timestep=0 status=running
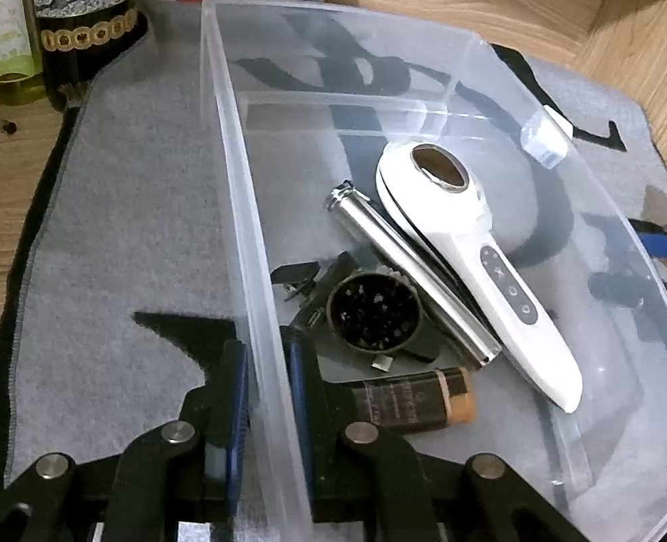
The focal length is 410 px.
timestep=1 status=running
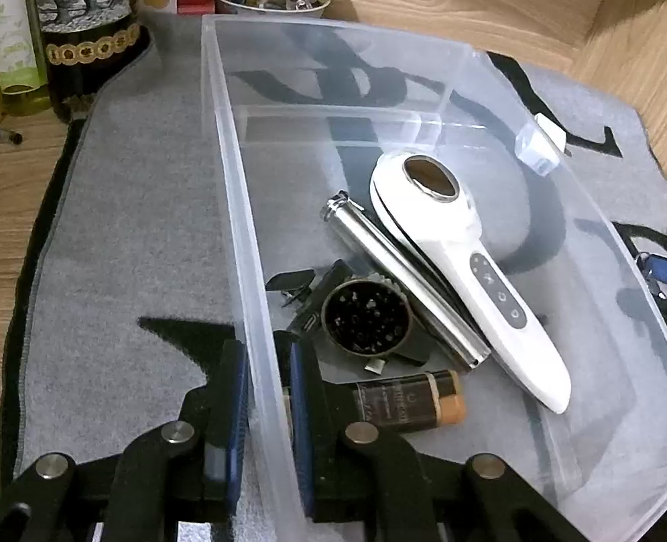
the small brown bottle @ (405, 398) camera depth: 15.2cm
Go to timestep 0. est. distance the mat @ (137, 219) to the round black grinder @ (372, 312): 11.3cm
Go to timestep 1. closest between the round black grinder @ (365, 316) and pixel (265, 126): the round black grinder @ (365, 316)
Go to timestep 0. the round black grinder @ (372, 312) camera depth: 16.2cm
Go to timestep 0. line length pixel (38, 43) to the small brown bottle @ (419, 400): 27.7cm
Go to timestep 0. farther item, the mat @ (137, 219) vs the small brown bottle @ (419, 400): the mat
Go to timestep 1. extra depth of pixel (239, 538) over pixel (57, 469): 6.3cm
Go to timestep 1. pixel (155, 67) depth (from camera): 23.3cm
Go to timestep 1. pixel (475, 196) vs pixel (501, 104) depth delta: 5.0cm
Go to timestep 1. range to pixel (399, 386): 15.4cm
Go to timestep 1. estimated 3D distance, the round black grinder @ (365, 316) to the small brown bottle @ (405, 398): 3.6cm
